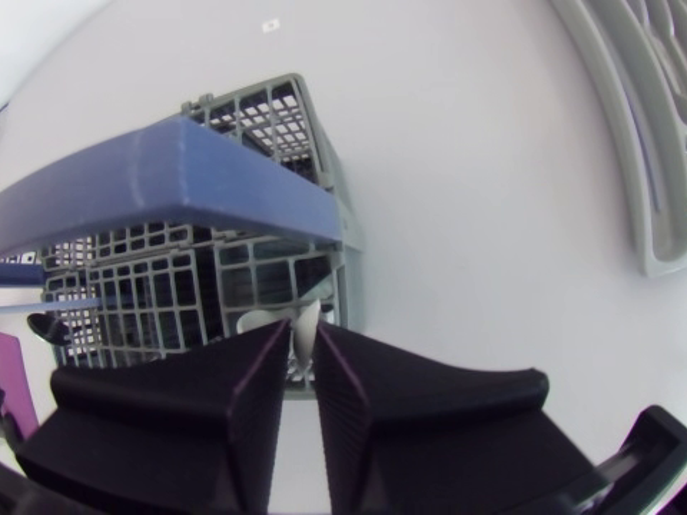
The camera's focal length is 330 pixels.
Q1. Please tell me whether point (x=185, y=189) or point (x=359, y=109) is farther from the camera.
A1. point (x=359, y=109)

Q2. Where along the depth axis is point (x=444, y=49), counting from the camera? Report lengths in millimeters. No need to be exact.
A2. Somewhere near 237 millimeters.

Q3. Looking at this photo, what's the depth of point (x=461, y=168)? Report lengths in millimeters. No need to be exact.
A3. Point (x=461, y=168) sits about 235 millimeters away.

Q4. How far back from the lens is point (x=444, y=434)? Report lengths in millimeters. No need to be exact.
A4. Approximately 41 millimeters.

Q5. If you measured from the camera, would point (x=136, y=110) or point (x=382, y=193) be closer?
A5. Point (x=382, y=193) is closest.

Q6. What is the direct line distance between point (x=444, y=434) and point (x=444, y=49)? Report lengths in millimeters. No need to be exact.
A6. Roughly 297 millimeters in a straight line.

